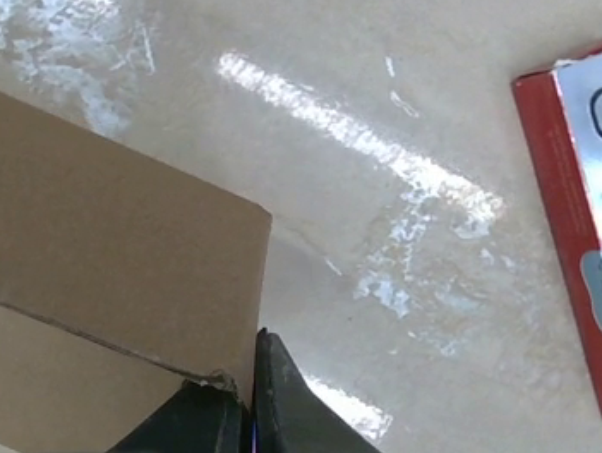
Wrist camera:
Q1. From the viewpoint of this shot, is the spot at pixel column 402, row 169 under 50 cm away? Return a boolean.
A1. True

Q2. From the viewpoint of this shot, is the spot at pixel column 150, row 151 under 70 cm away? Return a boolean.
A2. True

Q3. From the viewpoint of this shot, is the spot at pixel column 451, row 419 under 15 cm away? Return a boolean.
A3. False

Q4. From the viewpoint of this shot, is the spot at pixel column 553, row 196 under 50 cm away? Return a boolean.
A4. True

